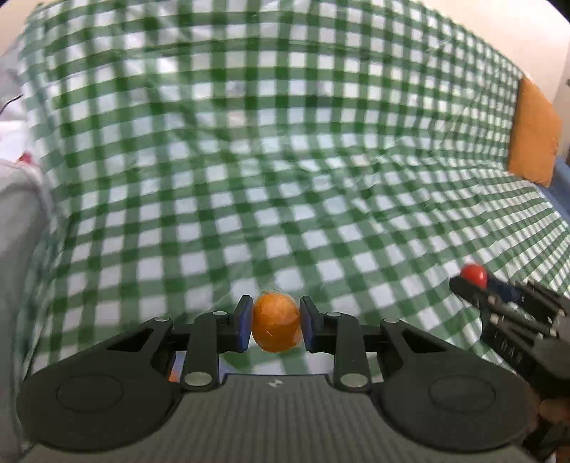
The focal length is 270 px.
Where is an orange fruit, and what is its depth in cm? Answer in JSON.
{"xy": [276, 320], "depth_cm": 12.9}
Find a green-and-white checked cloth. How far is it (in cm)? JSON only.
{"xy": [226, 150], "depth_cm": 45.3}
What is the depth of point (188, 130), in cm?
42.5
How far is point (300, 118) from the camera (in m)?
0.490
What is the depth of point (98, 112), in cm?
34.3
